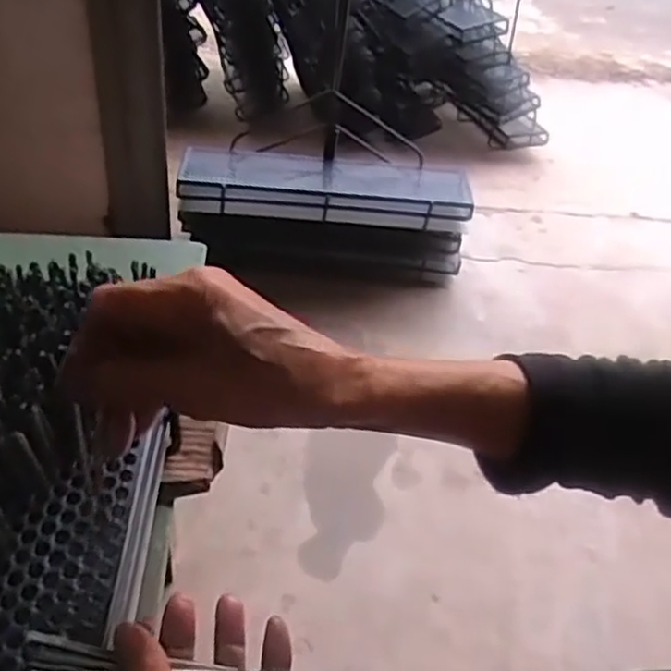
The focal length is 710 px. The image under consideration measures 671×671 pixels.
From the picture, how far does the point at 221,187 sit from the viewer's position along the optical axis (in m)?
1.439

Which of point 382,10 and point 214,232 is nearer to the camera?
point 214,232

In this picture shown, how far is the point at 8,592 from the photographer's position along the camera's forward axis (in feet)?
1.206

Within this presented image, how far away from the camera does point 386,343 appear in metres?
1.526

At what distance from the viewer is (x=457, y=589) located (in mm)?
1134

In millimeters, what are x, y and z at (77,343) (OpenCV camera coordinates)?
(-113, 3, 310)

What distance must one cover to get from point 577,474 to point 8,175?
54.59 inches

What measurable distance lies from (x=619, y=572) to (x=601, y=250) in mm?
862

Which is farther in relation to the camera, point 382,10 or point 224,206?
point 382,10

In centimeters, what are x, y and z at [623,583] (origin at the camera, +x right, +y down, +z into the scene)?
(45.3, 38.8, 114.4)

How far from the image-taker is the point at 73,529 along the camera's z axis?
393mm

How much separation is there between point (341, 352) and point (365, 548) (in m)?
0.894

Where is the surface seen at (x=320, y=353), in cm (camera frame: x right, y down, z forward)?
(-0.7, 0.8, 32.3)

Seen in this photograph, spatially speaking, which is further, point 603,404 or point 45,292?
point 45,292

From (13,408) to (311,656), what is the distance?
2.500 feet

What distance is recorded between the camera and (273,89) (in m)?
2.497

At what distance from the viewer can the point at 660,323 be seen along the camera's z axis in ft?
5.462

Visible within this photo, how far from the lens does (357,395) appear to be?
330 millimetres

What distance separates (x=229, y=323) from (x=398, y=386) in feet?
0.289

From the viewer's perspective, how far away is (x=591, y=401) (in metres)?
0.380

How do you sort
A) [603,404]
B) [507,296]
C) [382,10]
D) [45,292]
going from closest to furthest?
1. [603,404]
2. [45,292]
3. [507,296]
4. [382,10]

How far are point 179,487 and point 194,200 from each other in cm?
103.6

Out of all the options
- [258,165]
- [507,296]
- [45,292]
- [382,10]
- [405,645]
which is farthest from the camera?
[382,10]
